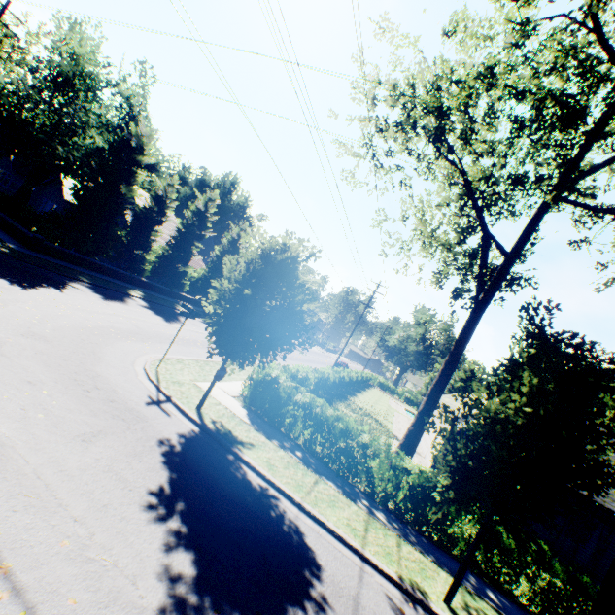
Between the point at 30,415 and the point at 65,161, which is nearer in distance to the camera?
the point at 30,415

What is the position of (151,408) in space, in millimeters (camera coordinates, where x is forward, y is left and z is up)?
(8556, 4305, -2781)

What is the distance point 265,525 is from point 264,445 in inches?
133

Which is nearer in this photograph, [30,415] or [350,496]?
[30,415]

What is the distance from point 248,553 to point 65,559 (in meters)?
2.88

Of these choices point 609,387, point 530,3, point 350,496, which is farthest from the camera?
point 530,3

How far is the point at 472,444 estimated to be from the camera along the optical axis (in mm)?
7481

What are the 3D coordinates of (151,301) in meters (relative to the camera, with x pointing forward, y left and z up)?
(22.49, 11.31, 0.42)

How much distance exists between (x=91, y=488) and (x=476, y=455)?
7.83 m

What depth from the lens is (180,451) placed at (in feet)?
24.3

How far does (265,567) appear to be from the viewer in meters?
5.49

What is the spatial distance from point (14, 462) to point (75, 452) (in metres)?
0.94

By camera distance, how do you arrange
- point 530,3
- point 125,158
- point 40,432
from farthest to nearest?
point 125,158
point 530,3
point 40,432

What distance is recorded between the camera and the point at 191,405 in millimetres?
9805

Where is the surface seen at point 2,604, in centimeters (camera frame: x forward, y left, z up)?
(323, 317, -309)

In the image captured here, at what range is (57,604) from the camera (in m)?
3.47

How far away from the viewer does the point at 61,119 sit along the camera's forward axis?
22.0m

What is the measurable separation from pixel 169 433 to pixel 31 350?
13.9ft

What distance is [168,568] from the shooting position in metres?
4.54

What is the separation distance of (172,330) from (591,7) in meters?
20.9

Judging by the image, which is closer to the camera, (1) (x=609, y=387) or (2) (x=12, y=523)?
(2) (x=12, y=523)

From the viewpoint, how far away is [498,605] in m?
8.25

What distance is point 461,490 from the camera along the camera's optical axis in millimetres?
7476
